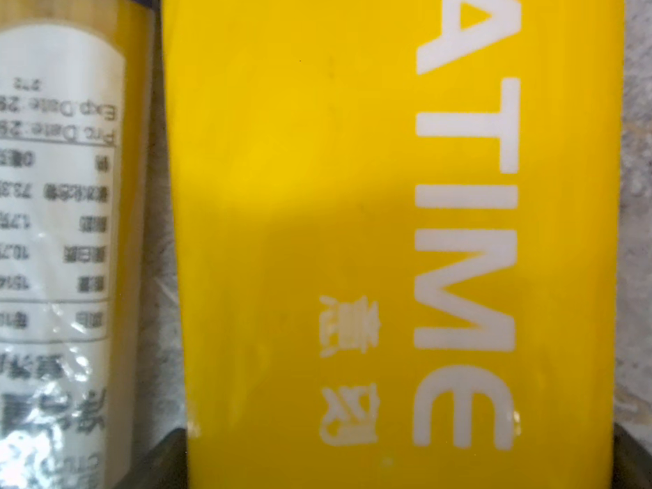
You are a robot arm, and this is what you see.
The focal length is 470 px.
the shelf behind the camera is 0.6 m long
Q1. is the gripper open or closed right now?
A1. it looks open, with its dark tips spread wide apart at the bottom corners.

Q2. How far back from the lens is the yellow bag at pixel (392, 102) (cm)?
A2. 6.7 centimeters

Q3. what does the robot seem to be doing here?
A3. it seems to be lining up to pick up the shiny yellow package, or handling it.

Q4. Which sits closer to the camera, the spot at (148, 345) or the spot at (454, 407), in this frame?
A4. the spot at (454, 407)

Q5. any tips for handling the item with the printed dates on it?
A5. hold it gently, don't crush it

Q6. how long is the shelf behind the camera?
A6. 0.6 m

